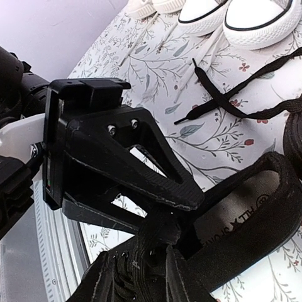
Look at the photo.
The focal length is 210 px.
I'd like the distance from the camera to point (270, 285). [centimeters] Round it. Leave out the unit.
13
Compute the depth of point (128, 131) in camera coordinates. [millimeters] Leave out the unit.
139
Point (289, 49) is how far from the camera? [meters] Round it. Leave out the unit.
0.18
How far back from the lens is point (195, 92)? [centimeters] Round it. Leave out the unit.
25
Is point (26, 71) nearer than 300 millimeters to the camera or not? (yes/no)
Yes.
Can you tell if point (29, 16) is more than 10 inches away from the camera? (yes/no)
Yes.
